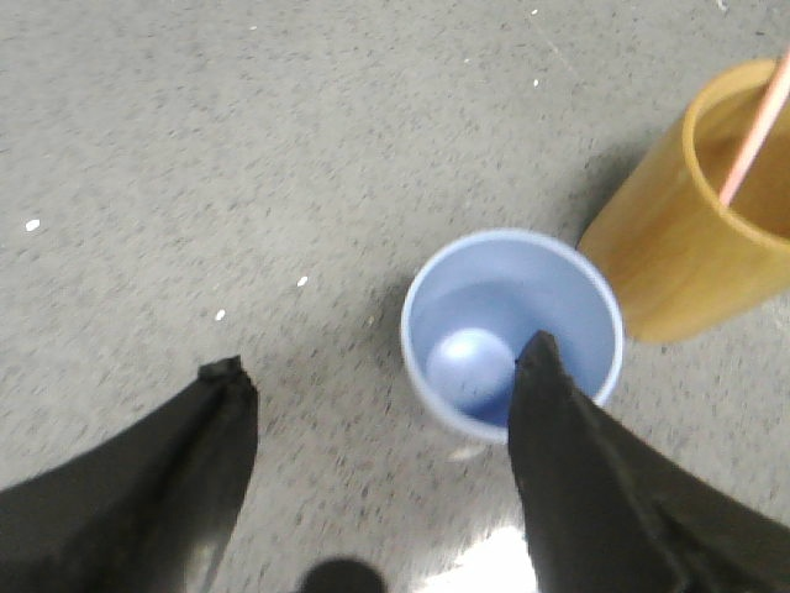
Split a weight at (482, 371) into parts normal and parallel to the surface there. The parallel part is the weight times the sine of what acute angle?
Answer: about 1 deg
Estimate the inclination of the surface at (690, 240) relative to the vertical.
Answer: about 0 deg
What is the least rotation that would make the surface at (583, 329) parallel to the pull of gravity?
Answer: about 8 deg
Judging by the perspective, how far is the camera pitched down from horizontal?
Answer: about 73 deg
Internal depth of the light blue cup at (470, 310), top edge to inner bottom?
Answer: about 4.0 in
